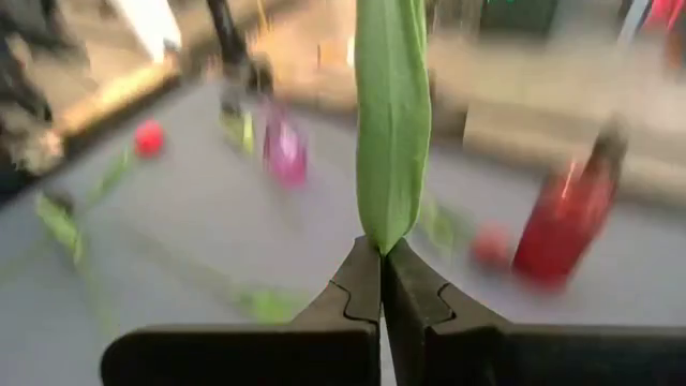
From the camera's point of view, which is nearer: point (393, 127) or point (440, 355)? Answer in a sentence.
Point (440, 355) is nearer.

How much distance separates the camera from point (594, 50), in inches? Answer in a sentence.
The depth is 93.6 in.

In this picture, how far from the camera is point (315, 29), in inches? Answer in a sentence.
That's 121.8 in.

